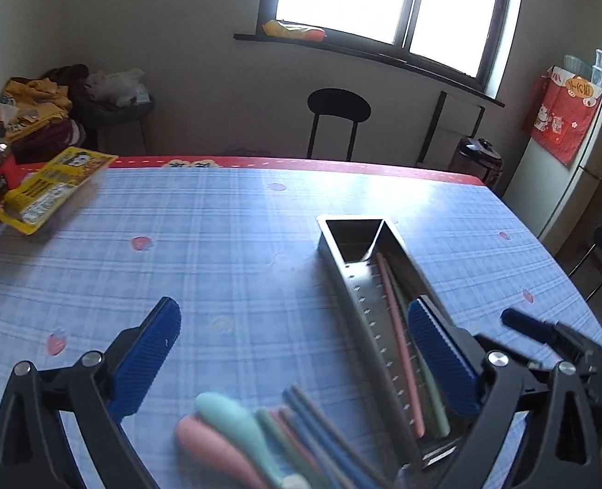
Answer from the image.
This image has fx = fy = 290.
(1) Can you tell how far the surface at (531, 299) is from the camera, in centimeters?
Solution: Depth: 34.0 cm.
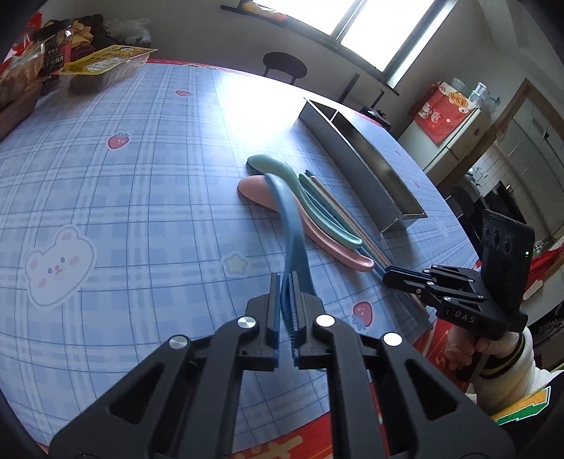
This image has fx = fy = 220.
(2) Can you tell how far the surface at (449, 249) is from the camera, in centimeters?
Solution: Depth: 36.1 cm.
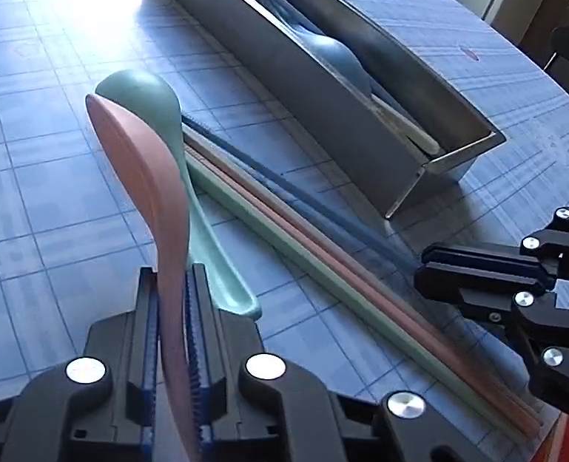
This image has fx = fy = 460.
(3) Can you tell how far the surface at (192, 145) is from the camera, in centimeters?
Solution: Depth: 19.5 cm.
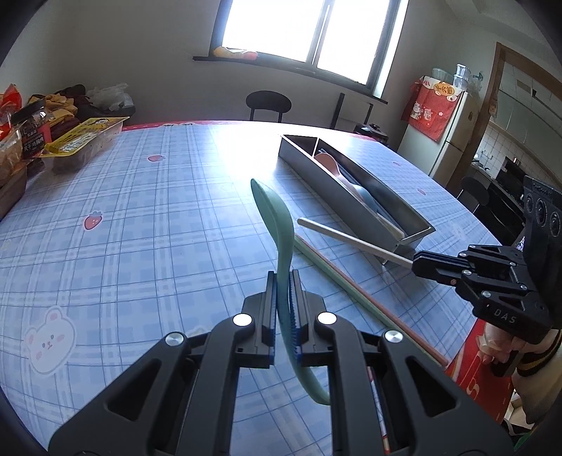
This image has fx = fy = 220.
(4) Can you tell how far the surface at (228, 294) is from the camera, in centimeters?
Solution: Depth: 15.6 cm.
